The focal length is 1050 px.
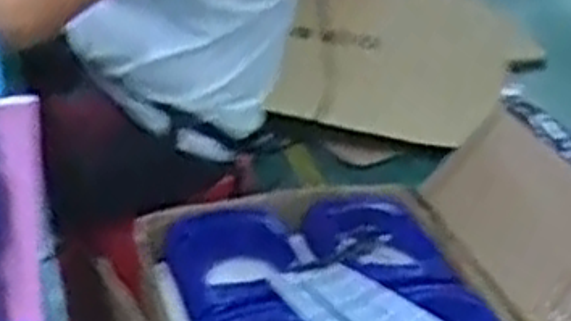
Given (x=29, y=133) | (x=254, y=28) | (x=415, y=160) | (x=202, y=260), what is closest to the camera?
(x=29, y=133)

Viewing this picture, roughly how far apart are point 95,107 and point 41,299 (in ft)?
1.870

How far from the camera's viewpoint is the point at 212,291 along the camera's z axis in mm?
1294

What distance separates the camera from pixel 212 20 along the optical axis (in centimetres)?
128.8

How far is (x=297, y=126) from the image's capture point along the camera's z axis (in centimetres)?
209.9

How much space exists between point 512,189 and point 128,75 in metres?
0.503

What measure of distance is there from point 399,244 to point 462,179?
0.120 metres

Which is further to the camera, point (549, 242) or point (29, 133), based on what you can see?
point (549, 242)

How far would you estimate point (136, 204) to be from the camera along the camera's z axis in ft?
4.686

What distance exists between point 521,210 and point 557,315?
0.145m

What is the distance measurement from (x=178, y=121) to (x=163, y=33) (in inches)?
4.42

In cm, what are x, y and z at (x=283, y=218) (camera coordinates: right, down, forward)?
(-0.3, 7.5, 136.3)

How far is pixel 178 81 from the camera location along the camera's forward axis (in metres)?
1.271

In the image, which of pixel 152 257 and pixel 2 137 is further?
pixel 152 257

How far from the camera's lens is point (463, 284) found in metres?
1.290

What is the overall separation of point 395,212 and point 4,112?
55.6 cm

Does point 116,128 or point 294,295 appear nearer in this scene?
point 294,295

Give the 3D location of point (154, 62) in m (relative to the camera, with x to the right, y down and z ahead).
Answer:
(-0.152, -0.114, 1.244)

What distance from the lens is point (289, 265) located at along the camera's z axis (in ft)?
4.344

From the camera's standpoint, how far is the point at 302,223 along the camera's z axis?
139.2cm

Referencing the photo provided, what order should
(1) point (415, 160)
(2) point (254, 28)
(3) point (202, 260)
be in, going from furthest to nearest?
(1) point (415, 160), (3) point (202, 260), (2) point (254, 28)

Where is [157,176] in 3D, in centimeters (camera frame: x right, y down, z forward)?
(-16.9, 2.2, 140.8)

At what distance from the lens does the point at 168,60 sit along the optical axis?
4.064 feet
